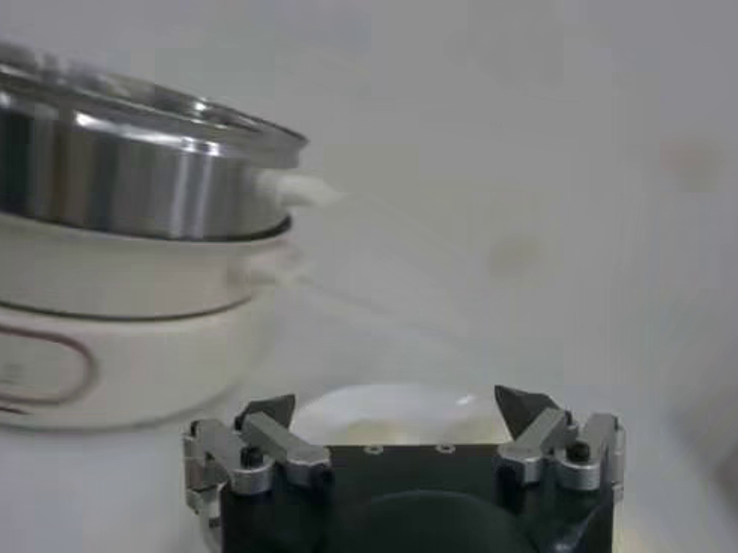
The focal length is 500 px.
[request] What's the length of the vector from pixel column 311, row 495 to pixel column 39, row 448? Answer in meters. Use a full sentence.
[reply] Between pixel column 311, row 495 and pixel column 39, row 448, the distance is 0.24 m.
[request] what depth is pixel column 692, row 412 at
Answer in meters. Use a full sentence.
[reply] The z-distance from the camera to pixel column 692, row 412 is 0.64 m.
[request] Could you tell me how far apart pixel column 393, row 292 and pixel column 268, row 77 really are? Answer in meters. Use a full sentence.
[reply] The vector from pixel column 393, row 292 to pixel column 268, row 77 has a length of 0.35 m.
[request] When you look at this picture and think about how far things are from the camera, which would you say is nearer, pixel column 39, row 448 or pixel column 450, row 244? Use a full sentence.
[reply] Between pixel column 39, row 448 and pixel column 450, row 244, the one that comes first in depth is pixel column 39, row 448.
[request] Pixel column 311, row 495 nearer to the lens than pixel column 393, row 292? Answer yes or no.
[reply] yes
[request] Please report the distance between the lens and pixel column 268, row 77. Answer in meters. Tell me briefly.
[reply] The depth of pixel column 268, row 77 is 0.71 m.
